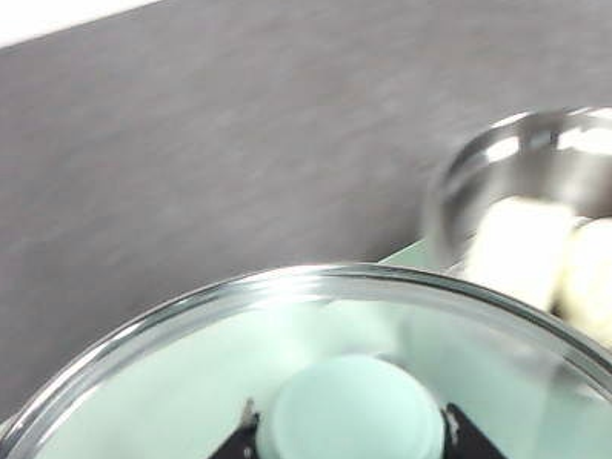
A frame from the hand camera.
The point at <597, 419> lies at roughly 17.3 cm from the camera.
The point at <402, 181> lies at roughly 49.6 cm from the camera.
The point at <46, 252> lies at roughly 45.0 cm from the camera.
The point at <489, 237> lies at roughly 30.0 cm from the camera.
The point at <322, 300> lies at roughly 18.5 cm from the camera.
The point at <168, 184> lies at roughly 49.0 cm from the camera.
